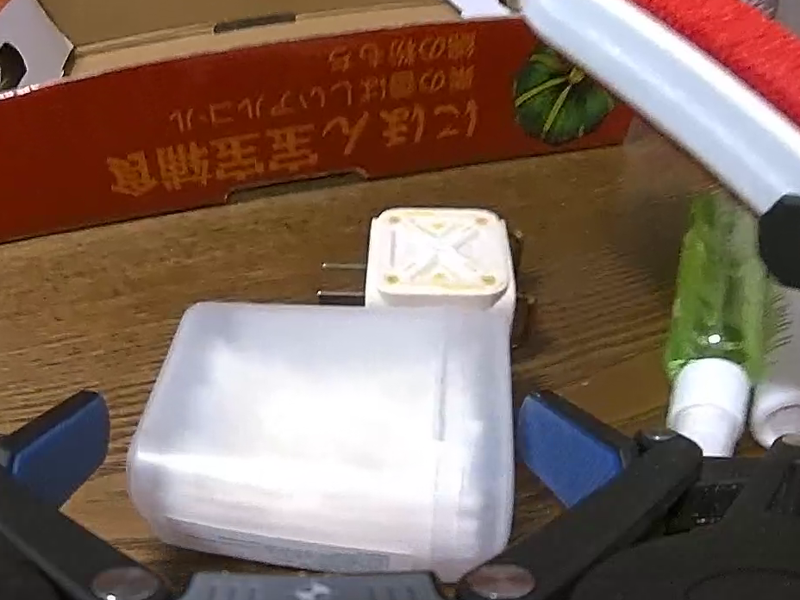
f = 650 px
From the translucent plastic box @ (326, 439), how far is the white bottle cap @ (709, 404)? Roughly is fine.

Around 10cm

